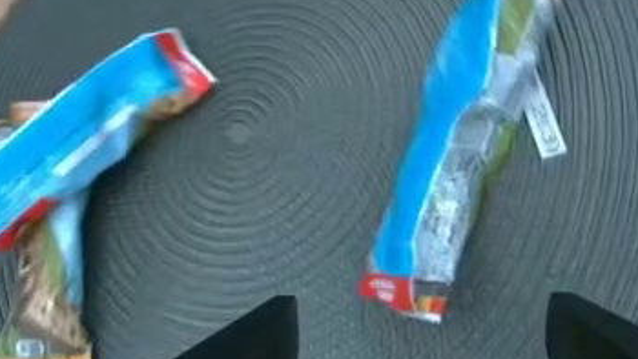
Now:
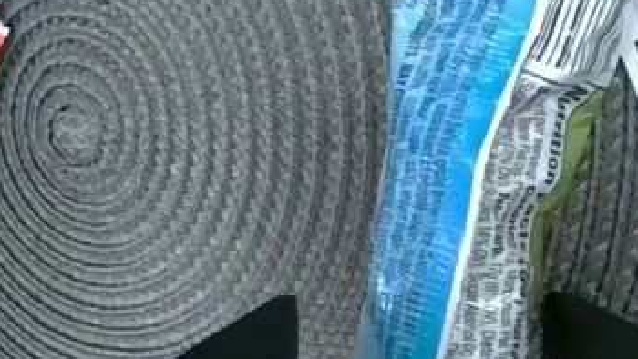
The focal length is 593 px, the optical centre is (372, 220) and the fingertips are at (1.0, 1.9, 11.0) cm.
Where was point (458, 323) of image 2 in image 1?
[438, 192]
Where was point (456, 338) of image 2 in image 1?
[436, 199]
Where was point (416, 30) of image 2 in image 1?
[437, 80]
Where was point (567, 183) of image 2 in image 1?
[497, 164]
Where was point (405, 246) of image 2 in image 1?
[419, 161]
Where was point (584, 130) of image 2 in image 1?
[504, 133]
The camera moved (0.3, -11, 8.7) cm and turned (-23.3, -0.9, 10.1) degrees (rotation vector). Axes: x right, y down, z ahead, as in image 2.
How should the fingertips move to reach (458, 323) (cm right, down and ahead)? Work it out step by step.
Match in image 1: (438, 192)
Lens distortion: small
With the camera's turn undone = (438, 192) rotated by (23.3, 0.9, -10.1) degrees = (426, -82)
Disparity in y = -82 - 323 = -405 px
Pixels from centre = -82 - 220 = -302 px
Depth = (focal length * move down - pixels from centre * move ahead) / disparity = (593 * (-11) - (-302) * 8.7) / (-405) = (-6523 - (-2627.4)) / (-405) = -3895.6 / (-405) = 9.6 cm
Right of the camera = (x - centre x) * depth / focal length = (458 - 372) * 9.6 / 593 = 1.4 cm
Down from the camera = (y - centre y) * depth / focal length = (323 - 220) * 9.6 / 593 = 1.7 cm
From the fingertips = (right, down, depth) - fingertips = (1.4, 1.7, 9.6) - (1.0, 1.9, 11.0) = (0.4, -0.2, -1.4) cm
Between the fingers? yes
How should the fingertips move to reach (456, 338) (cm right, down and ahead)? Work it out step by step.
Match in image 1: (436, 199)
Lens distortion: small
With the camera's turn undone = (436, 199) rotated by (23.3, 0.9, -10.1) degrees = (425, -73)
Disparity in y = -73 - 338 = -411 px
Pixels from centre = -73 - 220 = -293 px
Depth = (focal length * move down - pixels from centre * move ahead) / disparity = (593 * (-11) - (-293) * 8.7) / (-411) = (-6523 - (-2549.1)) / (-411) = -3973.9 / (-411) = 9.7 cm
Right of the camera = (x - centre x) * depth / focal length = (456 - 372) * 9.7 / 593 = 1.4 cm
Down from the camera = (y - centre y) * depth / focal length = (338 - 220) * 9.7 / 593 = 1.9 cm
From the fingertips = (right, down, depth) - fingertips = (1.4, 1.9, 9.7) - (1.0, 1.9, 11.0) = (0.4, 0.0, -1.3) cm
Between the fingers? yes
